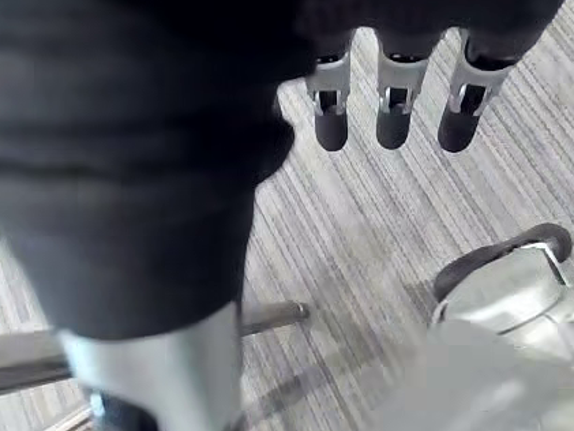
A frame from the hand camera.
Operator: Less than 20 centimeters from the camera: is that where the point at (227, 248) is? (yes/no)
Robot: yes
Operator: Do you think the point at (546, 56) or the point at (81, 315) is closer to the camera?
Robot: Should be the point at (81, 315).
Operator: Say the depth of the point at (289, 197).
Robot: Roughly 66.6 centimeters.
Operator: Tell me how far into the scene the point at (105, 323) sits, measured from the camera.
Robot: Estimated at 8.0 centimeters.
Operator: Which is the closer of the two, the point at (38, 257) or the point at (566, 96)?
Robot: That's the point at (38, 257).
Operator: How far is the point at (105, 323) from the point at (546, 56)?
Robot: About 64.3 centimeters apart.
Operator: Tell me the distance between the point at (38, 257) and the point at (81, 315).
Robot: My estimate is 1.5 centimeters.
